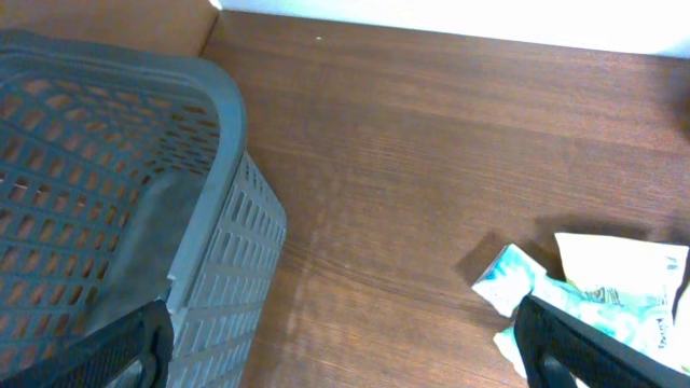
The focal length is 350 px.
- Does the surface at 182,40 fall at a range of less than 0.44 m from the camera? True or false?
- False
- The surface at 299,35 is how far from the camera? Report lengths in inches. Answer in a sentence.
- The depth of the surface at 299,35 is 24.2 in.
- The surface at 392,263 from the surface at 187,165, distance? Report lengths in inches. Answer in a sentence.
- In the real scene, the surface at 392,263 and the surface at 187,165 are separated by 12.3 in, point to point.
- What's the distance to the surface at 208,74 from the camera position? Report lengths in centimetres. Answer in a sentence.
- The z-distance from the camera to the surface at 208,74 is 24.0 cm.
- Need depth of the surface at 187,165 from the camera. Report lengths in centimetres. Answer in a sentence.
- In camera coordinates, the surface at 187,165 has a depth of 48.3 cm.
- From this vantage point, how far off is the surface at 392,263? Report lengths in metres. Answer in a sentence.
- In camera coordinates, the surface at 392,263 has a depth of 0.475 m.
